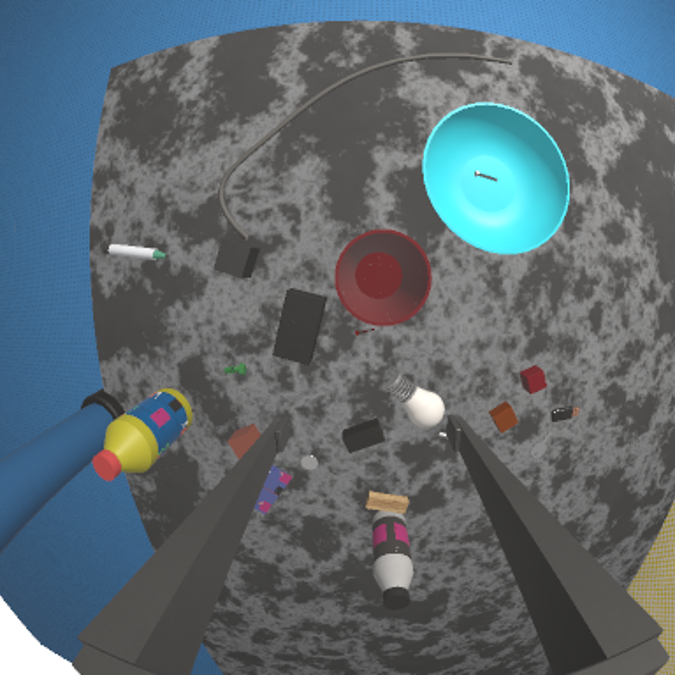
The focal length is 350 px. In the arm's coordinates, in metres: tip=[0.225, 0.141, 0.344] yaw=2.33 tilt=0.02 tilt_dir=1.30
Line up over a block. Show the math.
Block: pixel (362, 435)
Going straight down, the gripper lands at: (364, 324)
Gap right in the image: about -0.003 m
Gap up in the image: about -0.127 m
Image right, in the arm's axes = (cos(yaw), sin(yaw)) = (cos(2.33), sin(2.33)) = (-0.688, 0.725)
Image up, in the arm's axes = (-sin(yaw), cos(yaw)) = (-0.725, -0.688)
Move = gap right * image right + gap up * image up = -0.003 * (-0.688, 0.725) + (-0.127) * (-0.725, -0.688) = (0.094, 0.085) m
Target = tip + move = (0.225, 0.141) + (0.094, 0.085) = (0.319, 0.226) m
Distance to move = sqrt(0.094^2 + 0.085^2) = 0.127 m
Lined up already (within 0.02 m)? 0.127 >= 0.02, so no
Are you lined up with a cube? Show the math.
Cube: pixel (236, 259)
Going straight down, the gripper lands at: (364, 324)
Gap right in the image: about -0.134 m
Gap up in the image: about 0.077 m
Image right, in the arm's axes = (cos(yaw), sin(yaw)) = (cos(2.33), sin(2.33)) = (-0.688, 0.725)
Image up, in the arm's axes = (-sin(yaw), cos(yaw)) = (-0.725, -0.688)
Move = gap right * image right + gap up * image up = -0.134 * (-0.688, 0.725) + 0.077 * (-0.725, -0.688) = (0.036, -0.150) m
Target = tip + move = (0.225, 0.141) + (0.036, -0.150) = (0.261, -0.009) m
Distance to move = sqrt(0.036^2 + (-0.150)^2) = 0.154 m
Lined up (within 0.02 m)? 0.154 >= 0.02, so no
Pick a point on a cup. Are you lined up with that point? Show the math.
Cup: pixel (384, 276)
Going straight down, the gripper lands at: (364, 324)
Gap right in the image: about 0.022 m
Gap up in the image: about 0.054 m
Image right, in the arm's axes = (cos(yaw), sin(yaw)) = (cos(2.33), sin(2.33)) = (-0.688, 0.725)
Image up, in the arm's axes = (-sin(yaw), cos(yaw)) = (-0.725, -0.688)
Move = gap right * image right + gap up * image up = 0.022 * (-0.688, 0.725) + 0.054 * (-0.725, -0.688) = (-0.054, -0.021) m
Target = tip + move = (0.225, 0.141) + (-0.054, -0.021) = (0.171, 0.120) m
Distance to move = sqrt((-0.054)^2 + (-0.021)^2) = 0.058 m
Lined up (within 0.02 m)? 0.058 >= 0.02, so no
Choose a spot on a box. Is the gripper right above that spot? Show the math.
Box: pixel (299, 326)
Going straight down, the gripper lands at: (364, 324)
Gap right in the image: about -0.068 m
Gap up in the image: about 0.004 m
Image right, in the arm's axes = (cos(yaw), sin(yaw)) = (cos(2.33), sin(2.33)) = (-0.688, 0.725)
Image up, in the arm's axes = (-sin(yaw), cos(yaw)) = (-0.725, -0.688)
Move = gap right * image right + gap up * image up = -0.068 * (-0.688, 0.725) + 0.004 * (-0.725, -0.688) = (0.044, -0.052) m
Target = tip + move = (0.225, 0.141) + (0.044, -0.052) = (0.269, 0.089) m
Distance to move = sqrt(0.044^2 + (-0.052)^2) = 0.068 m
Lined up (within 0.02 m)? 0.068 >= 0.02, so no
